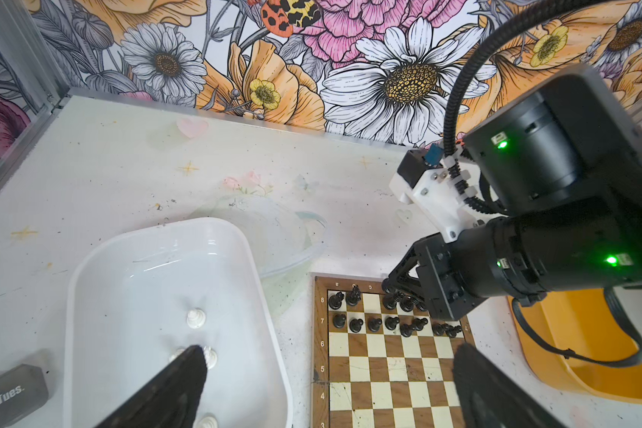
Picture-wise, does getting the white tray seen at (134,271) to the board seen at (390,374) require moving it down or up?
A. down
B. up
A. down
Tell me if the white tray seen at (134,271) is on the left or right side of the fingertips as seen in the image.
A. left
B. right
A. left
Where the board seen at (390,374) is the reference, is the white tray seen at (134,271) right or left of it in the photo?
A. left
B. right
A. left
